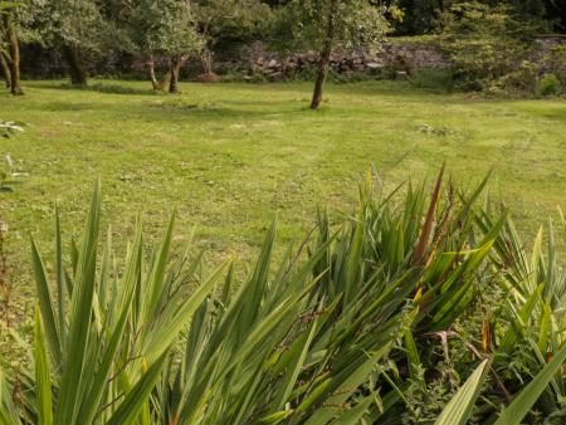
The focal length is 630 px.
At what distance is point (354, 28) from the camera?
43.8 feet

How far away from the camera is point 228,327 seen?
65.3 inches

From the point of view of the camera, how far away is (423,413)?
1.69 meters

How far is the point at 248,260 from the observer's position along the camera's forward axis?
529cm

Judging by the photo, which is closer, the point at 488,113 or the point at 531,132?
the point at 531,132

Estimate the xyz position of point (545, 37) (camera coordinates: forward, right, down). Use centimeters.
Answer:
(2147, 870, -585)

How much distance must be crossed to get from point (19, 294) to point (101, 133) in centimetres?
697

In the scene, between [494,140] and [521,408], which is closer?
[521,408]

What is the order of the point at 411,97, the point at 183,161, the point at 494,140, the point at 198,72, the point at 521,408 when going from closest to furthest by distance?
the point at 521,408 < the point at 183,161 < the point at 494,140 < the point at 411,97 < the point at 198,72

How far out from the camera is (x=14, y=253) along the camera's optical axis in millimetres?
5317

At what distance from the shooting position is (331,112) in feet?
46.9

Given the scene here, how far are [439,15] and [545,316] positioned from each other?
23.9m

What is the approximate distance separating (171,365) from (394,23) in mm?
29152

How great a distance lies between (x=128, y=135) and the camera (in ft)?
36.2

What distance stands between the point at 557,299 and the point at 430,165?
6.86 meters

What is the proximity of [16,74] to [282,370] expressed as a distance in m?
17.5

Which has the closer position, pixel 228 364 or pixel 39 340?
pixel 39 340

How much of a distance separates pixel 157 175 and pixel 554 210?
4699 mm

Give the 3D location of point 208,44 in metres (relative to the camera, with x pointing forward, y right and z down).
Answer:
(25.97, -3.12, -7.00)

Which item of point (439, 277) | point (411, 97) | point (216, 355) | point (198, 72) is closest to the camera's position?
point (216, 355)

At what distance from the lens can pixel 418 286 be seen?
2.02 m

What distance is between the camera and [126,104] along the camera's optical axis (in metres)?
15.4

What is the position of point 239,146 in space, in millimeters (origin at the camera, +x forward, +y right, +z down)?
(10185, -707, -1071)
